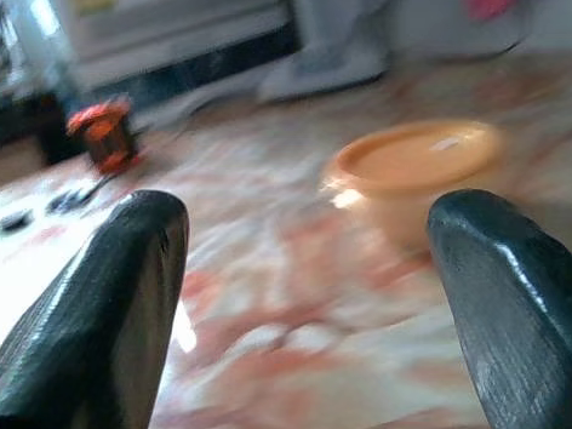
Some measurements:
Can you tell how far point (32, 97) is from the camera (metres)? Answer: Roughly 1.025 metres from the viewpoint.
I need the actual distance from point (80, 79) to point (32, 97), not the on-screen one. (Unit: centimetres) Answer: Approximately 13.4 centimetres.
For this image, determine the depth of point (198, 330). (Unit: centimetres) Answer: About 30.6 centimetres.
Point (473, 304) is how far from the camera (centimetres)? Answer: Point (473, 304) sits about 8.5 centimetres away.
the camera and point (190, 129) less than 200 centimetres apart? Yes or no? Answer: yes
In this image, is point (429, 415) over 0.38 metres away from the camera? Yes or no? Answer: no
